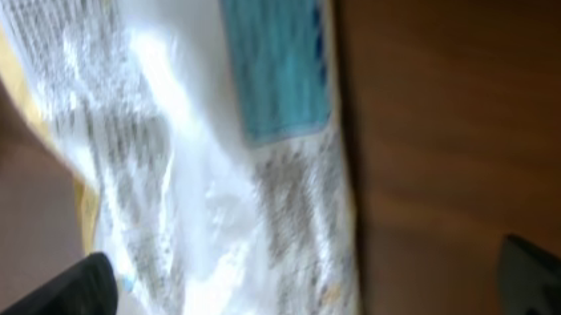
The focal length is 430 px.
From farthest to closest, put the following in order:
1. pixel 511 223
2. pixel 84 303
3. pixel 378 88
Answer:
1. pixel 511 223
2. pixel 378 88
3. pixel 84 303

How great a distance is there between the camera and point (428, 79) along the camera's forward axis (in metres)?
0.176

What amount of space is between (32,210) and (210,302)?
0.292 ft

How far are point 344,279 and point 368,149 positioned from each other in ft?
0.196

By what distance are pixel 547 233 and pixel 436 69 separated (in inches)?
3.81

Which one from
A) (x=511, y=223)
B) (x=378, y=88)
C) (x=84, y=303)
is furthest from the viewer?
(x=511, y=223)

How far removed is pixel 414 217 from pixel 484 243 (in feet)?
0.122

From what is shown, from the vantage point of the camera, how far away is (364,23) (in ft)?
0.552

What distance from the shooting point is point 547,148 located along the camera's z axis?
0.186 meters

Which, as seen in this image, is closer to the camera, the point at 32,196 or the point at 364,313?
the point at 32,196

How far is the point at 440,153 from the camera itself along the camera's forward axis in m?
0.186

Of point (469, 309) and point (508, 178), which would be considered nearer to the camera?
point (508, 178)

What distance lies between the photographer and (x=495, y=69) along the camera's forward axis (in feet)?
0.573

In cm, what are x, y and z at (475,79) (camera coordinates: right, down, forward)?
(8.2, -3.3, 17.6)

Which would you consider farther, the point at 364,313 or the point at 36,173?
the point at 364,313

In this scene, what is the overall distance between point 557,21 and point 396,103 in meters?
0.073

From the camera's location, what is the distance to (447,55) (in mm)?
172

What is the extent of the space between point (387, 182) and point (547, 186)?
0.241 feet

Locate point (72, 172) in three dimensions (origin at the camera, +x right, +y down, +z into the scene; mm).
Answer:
(-89, 6, 189)

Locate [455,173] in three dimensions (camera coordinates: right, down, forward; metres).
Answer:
(0.077, 0.007, 0.189)

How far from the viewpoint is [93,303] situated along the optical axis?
0.078 metres

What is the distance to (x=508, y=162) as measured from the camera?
0.188 meters

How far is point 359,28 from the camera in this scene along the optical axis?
0.169 meters
